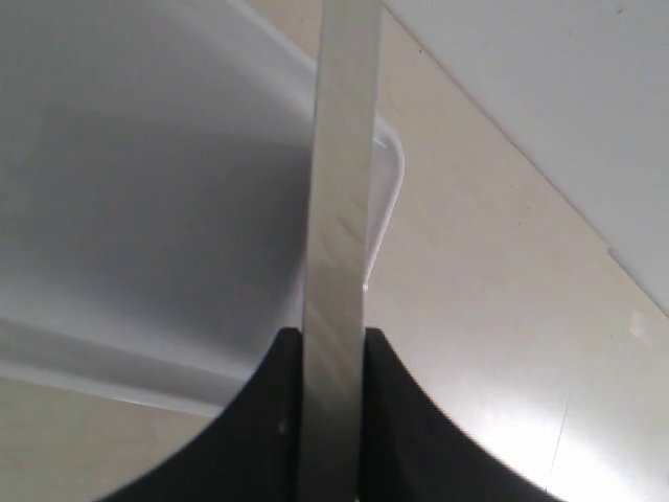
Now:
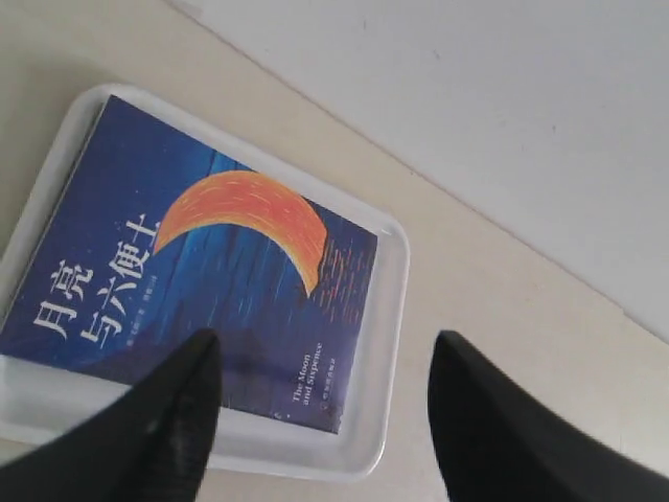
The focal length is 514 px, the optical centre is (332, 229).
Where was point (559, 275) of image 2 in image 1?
[555, 201]
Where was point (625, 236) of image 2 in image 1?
[645, 168]
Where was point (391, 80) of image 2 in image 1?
out of view
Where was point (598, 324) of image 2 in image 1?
[581, 258]
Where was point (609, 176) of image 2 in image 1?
[658, 91]
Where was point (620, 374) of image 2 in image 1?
[591, 311]
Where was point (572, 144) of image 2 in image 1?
[629, 42]
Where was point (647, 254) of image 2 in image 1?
[660, 191]
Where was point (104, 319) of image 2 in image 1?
out of view
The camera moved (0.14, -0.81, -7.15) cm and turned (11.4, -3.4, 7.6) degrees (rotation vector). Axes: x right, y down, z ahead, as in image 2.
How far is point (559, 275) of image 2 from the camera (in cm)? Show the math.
Same point in image 1: (555, 201)
Lens distortion: small
With the camera's turn undone = (555, 201) rotated by (-11.4, 3.4, -7.6) degrees = (594, 272)
Disparity in x = 594 - 559 = 35 px
Pixels from centre = 594 - 332 = 262 px
Depth = (focal length · move right - pixels from centre · move ahead) / disparity = (514 · 0.14 - 262 · (-7.15)) / 35 = (71.96 - (-1873.3)) / 35 = 1945.26 / 35 = 55.6 cm
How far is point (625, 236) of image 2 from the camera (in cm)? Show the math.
Same point in image 1: (645, 168)
Lens distortion: small
With the camera's turn undone = (645, 168) rotated by (-11.4, 3.4, -7.6) degrees = (680, 226)
Disparity in x = 680 - 625 = 55 px
Pixels from centre = 680 - 332 = 348 px
Depth = (focal length · move right - pixels from centre · move ahead) / disparity = (514 · 0.14 - 348 · (-7.15)) / 55 = (71.96 - (-2488.2)) / 55 = 2560.16 / 55 = 46.5 cm
